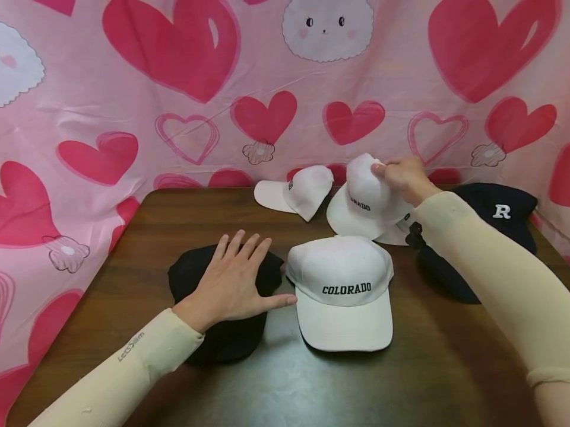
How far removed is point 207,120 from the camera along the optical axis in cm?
66.6

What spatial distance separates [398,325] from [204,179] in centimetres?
63.8

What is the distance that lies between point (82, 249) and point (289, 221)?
420mm

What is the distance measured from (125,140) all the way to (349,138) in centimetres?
53.4

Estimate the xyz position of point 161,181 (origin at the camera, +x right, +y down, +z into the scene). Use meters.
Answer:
(-0.344, -0.099, 0.791)

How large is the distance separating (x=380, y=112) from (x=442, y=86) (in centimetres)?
14.0

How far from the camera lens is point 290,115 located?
0.67 m

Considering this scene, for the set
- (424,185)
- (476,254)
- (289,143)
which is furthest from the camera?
(289,143)

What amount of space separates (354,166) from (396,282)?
0.28 m

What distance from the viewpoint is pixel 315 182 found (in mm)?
682

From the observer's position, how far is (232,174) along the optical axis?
0.81m

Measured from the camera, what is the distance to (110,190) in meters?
0.65

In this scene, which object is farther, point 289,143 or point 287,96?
point 289,143

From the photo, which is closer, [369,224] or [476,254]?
[476,254]

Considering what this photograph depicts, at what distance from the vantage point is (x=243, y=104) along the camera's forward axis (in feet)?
2.08

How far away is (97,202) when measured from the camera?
616mm

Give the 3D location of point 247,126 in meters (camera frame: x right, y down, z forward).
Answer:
(-0.092, -0.238, 0.682)

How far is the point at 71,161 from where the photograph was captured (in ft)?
1.87

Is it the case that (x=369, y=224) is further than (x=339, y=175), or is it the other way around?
(x=339, y=175)

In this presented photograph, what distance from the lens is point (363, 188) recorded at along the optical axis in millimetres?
555

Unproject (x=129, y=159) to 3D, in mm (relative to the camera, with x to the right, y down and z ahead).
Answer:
(-351, -137, 643)

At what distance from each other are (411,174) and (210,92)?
463 mm

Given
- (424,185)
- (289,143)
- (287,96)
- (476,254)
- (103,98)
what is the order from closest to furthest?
(476,254), (424,185), (103,98), (287,96), (289,143)
